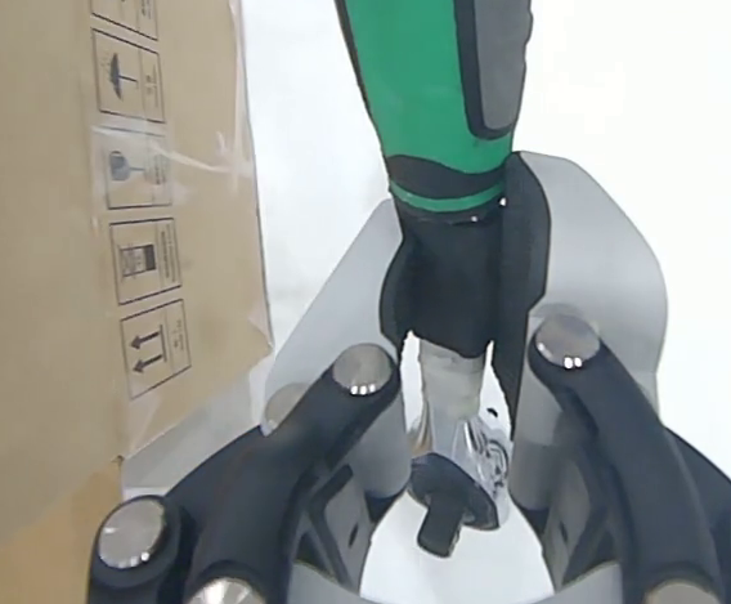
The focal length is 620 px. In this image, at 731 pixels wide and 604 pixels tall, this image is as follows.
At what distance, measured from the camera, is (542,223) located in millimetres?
100

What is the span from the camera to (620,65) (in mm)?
344

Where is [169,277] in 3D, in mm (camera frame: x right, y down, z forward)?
(-88, -11, 312)

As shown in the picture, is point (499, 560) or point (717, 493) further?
point (499, 560)

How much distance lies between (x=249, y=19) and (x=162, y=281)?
0.618 ft

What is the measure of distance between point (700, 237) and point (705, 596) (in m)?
0.347

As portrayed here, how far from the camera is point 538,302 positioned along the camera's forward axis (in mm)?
94

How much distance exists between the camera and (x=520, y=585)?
41.6cm

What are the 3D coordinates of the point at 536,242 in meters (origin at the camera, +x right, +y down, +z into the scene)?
(0.027, -0.008, 0.100)

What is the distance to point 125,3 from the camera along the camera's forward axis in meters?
0.263

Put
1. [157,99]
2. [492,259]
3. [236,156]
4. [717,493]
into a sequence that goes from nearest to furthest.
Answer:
[717,493] < [492,259] < [157,99] < [236,156]

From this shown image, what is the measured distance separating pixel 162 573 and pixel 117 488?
0.224 meters

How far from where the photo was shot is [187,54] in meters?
0.322

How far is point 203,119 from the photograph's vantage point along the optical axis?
343 mm

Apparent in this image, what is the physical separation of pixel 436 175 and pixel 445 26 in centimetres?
2.7

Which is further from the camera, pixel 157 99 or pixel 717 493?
pixel 157 99

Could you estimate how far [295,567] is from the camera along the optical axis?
73mm

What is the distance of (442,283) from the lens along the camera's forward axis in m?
0.116

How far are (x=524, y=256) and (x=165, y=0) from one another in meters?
0.266

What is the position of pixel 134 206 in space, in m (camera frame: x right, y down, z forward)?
(-0.095, -0.039, 0.279)

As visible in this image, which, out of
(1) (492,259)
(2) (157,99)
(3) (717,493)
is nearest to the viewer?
(3) (717,493)

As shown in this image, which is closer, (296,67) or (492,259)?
(492,259)
